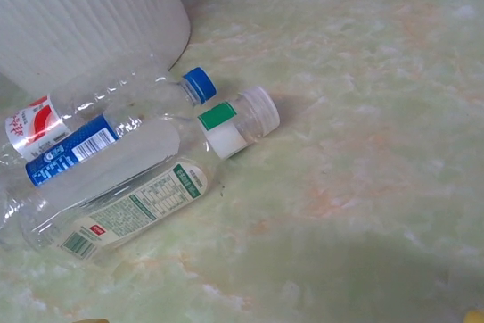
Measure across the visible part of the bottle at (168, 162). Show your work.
Actual span ~ 21.1 cm
Endpoints: (30, 244), (273, 101)
Span in the image = sqrt((273 - 30)**2 + (244 - 101)**2) = 282 px
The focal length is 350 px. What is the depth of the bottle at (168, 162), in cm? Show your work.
Depth = focal length * actual span / span in the image = 350 * 21.1 / 282 = 26.2 cm
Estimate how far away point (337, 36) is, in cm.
36.3
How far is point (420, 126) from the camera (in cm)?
27.5
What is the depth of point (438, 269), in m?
0.215
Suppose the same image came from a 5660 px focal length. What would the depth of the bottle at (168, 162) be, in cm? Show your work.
Depth = focal length * actual span / span in the image = 5660 * 21.1 / 282 = 423.5 cm
